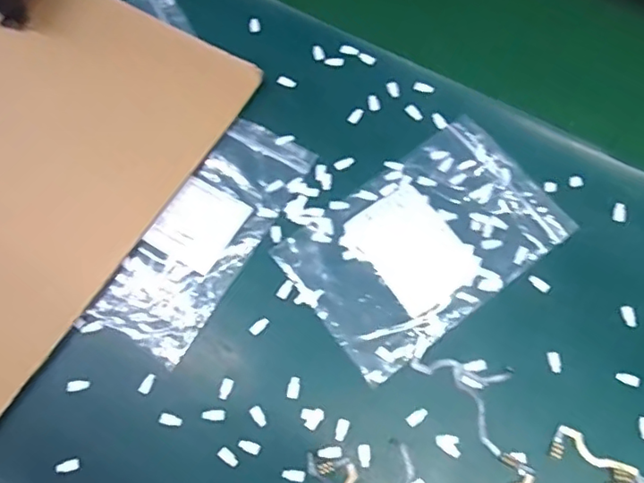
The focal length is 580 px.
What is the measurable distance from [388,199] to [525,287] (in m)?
0.09

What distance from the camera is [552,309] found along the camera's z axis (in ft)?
1.07

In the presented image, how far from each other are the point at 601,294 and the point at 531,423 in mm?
86

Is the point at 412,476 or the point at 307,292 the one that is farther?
the point at 307,292

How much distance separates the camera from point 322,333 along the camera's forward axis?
1.060 feet

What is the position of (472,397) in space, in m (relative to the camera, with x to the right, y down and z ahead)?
(0.080, 0.083, 0.308)

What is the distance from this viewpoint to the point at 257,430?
0.997ft

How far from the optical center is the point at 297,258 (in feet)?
1.11

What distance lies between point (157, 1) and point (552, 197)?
0.986 feet

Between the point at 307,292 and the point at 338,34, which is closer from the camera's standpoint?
the point at 307,292

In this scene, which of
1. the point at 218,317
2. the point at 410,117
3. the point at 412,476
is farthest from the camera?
the point at 410,117

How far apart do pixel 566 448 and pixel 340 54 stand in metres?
0.28

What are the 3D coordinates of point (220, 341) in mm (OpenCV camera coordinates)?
(-57, 56, 322)

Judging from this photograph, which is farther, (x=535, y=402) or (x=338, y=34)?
(x=338, y=34)

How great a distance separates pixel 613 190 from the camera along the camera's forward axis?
0.35 meters

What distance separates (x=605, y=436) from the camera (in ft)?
0.98

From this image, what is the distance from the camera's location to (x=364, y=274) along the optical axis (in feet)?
1.10

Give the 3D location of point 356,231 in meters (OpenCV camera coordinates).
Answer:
(0.021, -0.006, 0.343)

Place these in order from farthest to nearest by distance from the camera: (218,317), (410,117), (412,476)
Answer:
(410,117)
(218,317)
(412,476)

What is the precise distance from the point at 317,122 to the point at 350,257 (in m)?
0.10

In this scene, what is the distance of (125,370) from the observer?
0.32 meters

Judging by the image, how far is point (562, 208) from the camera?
34.0 centimetres

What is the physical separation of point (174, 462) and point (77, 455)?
0.170 ft
